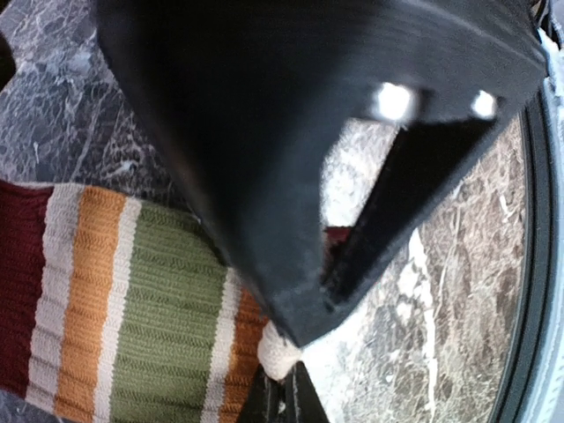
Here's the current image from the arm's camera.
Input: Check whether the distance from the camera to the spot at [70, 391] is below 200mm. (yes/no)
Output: yes
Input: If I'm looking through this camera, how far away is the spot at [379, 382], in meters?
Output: 0.114m
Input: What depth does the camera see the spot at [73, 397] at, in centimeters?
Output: 7.6cm
